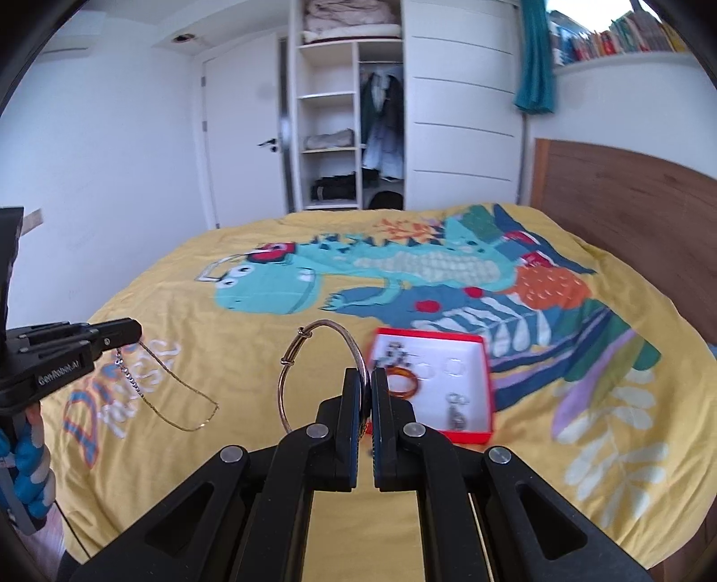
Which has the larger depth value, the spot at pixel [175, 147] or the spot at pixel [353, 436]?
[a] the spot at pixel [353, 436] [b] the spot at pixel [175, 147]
[b]

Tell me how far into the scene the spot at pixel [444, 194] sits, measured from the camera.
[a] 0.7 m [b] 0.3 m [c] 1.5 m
[c]

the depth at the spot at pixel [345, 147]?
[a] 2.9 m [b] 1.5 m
[b]

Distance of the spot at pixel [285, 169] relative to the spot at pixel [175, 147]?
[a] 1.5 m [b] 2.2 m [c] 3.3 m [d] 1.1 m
[d]

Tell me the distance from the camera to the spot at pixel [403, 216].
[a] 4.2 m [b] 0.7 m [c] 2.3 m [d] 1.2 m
[d]

